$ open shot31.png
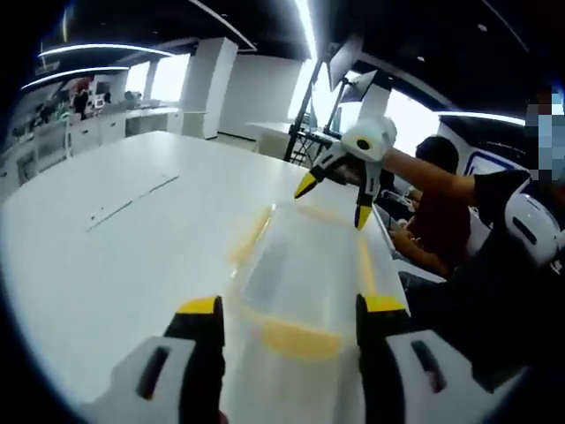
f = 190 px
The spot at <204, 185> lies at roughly 16.9 inches from the camera.
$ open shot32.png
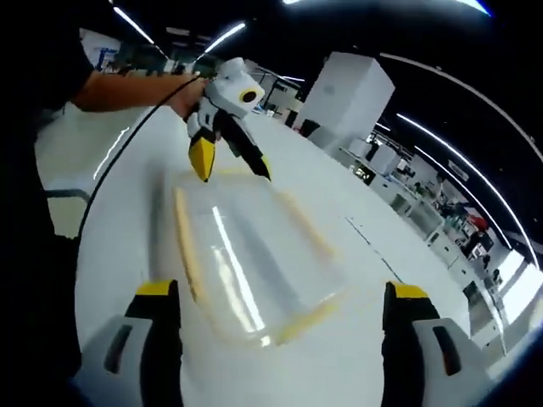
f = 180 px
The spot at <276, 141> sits 34.8 inches from the camera.
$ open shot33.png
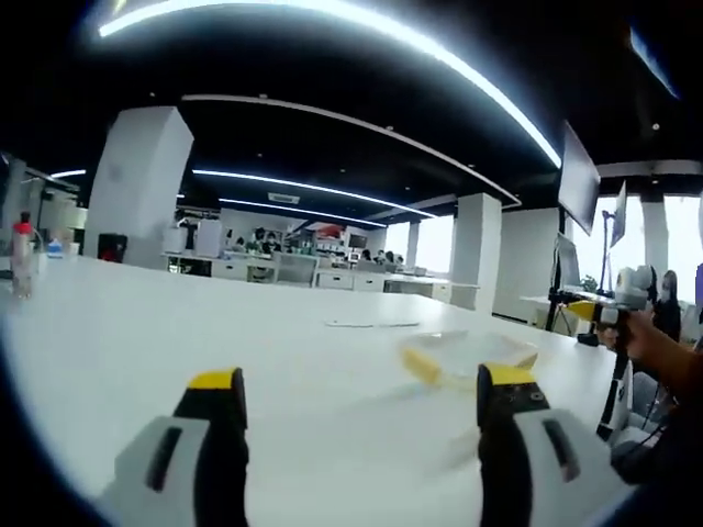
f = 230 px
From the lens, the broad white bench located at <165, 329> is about 12.4 inches away.
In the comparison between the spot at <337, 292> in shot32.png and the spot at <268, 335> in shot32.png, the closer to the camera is the spot at <268, 335> in shot32.png.
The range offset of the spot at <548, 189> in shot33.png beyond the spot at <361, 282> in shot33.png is 23.7 inches.
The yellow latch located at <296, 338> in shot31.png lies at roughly 7.0 inches from the camera.
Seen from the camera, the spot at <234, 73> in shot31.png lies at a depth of 158.8 inches.
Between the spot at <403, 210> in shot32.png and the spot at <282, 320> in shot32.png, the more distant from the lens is the spot at <403, 210> in shot32.png.
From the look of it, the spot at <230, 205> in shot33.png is 210.3 inches from the camera.
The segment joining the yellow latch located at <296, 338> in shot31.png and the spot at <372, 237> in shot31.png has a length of 13.2 inches.
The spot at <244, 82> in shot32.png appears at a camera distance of 8.1 inches.
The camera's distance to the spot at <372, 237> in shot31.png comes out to 16.9 inches.
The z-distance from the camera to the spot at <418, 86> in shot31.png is 119.9 inches.
